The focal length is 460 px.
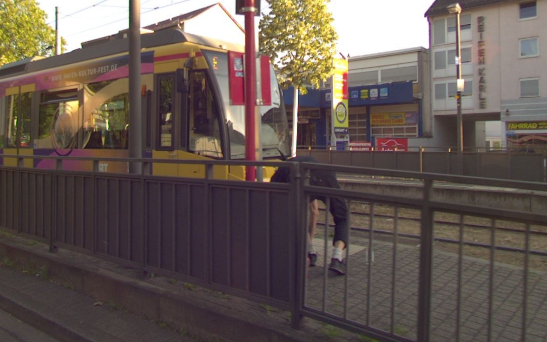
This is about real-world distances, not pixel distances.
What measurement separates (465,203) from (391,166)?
29.0 ft

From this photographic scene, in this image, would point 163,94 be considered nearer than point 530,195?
Yes

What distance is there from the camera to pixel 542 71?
33.9 m

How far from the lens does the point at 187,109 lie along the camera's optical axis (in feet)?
24.1

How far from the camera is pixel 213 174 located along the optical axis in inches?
283

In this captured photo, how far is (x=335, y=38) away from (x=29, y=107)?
9124mm

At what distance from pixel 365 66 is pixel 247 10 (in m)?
38.8

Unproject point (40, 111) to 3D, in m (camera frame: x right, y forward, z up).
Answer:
(-5.20, 9.78, 1.26)

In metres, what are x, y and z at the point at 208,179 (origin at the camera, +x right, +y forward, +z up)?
(-1.03, 7.26, -0.14)

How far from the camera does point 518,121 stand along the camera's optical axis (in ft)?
115

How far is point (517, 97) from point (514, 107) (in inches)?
29.9

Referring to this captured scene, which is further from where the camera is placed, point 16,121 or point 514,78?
point 514,78

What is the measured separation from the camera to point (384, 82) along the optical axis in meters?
39.7

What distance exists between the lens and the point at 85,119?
8686 millimetres

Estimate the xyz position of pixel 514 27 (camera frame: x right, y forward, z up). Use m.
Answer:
(17.20, 34.66, 10.13)

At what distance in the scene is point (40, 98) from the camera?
969cm

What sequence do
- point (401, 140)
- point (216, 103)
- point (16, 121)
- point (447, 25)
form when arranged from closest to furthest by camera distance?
point (216, 103)
point (16, 121)
point (401, 140)
point (447, 25)

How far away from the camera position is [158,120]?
7531 mm

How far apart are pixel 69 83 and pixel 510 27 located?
113 feet

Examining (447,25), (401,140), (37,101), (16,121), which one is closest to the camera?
(37,101)

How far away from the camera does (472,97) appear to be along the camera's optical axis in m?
36.7

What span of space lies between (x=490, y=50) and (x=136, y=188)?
3455 cm

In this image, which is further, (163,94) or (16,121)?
(16,121)
